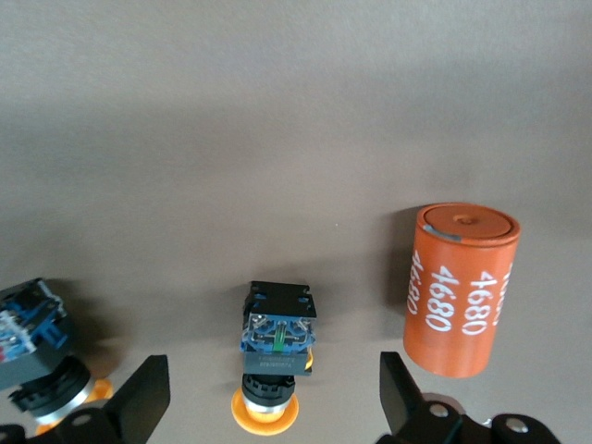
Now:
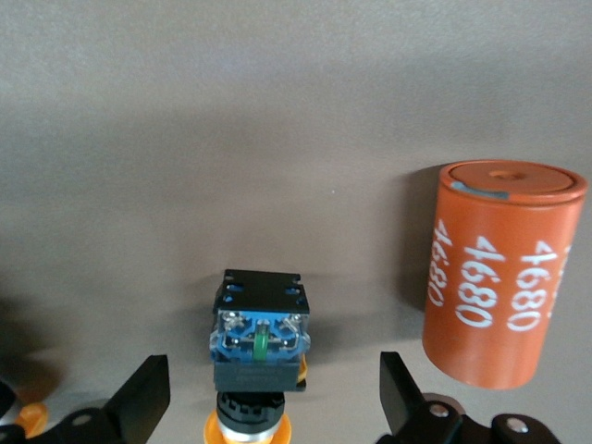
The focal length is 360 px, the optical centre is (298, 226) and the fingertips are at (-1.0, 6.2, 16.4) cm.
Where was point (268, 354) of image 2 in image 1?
[284, 347]
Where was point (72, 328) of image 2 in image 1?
[133, 323]
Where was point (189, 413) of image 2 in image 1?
[217, 392]
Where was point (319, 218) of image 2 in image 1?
[325, 244]
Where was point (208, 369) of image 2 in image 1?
[237, 355]
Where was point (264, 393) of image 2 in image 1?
[279, 376]
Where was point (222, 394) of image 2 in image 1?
[247, 376]
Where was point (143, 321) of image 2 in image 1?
[187, 317]
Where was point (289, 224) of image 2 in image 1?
[302, 247]
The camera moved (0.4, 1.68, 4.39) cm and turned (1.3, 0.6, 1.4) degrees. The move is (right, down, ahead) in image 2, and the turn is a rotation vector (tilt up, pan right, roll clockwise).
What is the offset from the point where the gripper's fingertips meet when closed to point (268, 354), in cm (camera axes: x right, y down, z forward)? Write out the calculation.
In image 1: (284, 347)
Lens distortion: small
Corrected for the turn = (284, 347) rotated by (-1.3, -0.6, -1.4) degrees = (283, 357)
Shift in x = 283 − 268 = 15 px
Pixels from centre = 283 − 298 = -15 px
Depth = (focal length × move right − pixels from centre × move ahead) / shift = (360 × 0.4 − (-15) × 4.39) / 15 = (144 − (-65.85)) / 15 = 209.85 / 15 = 14.0 cm
Right of the camera = (x − centre x) × depth / focal length = (268 − 298) × 14.0 / 360 = -1.2 cm
Down from the camera = (y − centre y) × depth / focal length = (354 − 226) × 14.0 / 360 = 5.0 cm
From the fingertips = (right, down, depth) − fingertips = (-1.2, 5.0, 14.0) − (-1.0, 6.2, 16.4) = (-0.2, -1.2, -2.4) cm
Between the fingers? maybe
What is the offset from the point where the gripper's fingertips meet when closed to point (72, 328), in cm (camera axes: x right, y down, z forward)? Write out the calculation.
In image 1: (133, 323)
Lens distortion: small
Corrected for the turn = (133, 323) rotated by (-1.3, -0.6, -1.4) degrees = (130, 336)
Shift in x = 130 − 72 = 58 px
Pixels from centre = 130 − 298 = -168 px
Depth = (focal length × move right − pixels from centre × move ahead) / shift = (360 × 0.4 − (-168) × 4.39) / 58 = (144 − (-737.52)) / 58 = 881.52 / 58 = 15.2 cm
Right of the camera ≈ -9.7 cm
Down from the camera ≈ 4.4 cm
From the fingertips = (right, down, depth) − fingertips = (-9.7, 4.4, 15.2) − (-1.0, 6.2, 16.4) = (-8.7, -1.8, -1.2) cm
Between the fingers? no
